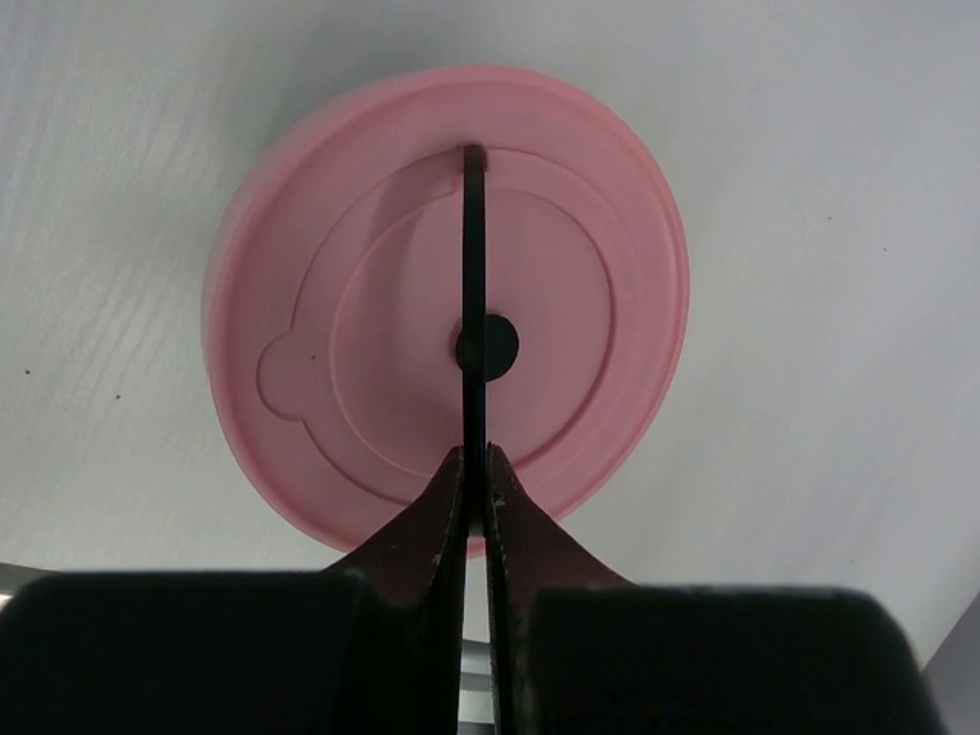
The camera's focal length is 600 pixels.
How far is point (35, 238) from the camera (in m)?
0.169
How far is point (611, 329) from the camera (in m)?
0.166
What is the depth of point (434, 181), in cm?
13.6
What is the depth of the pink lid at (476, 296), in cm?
15.0
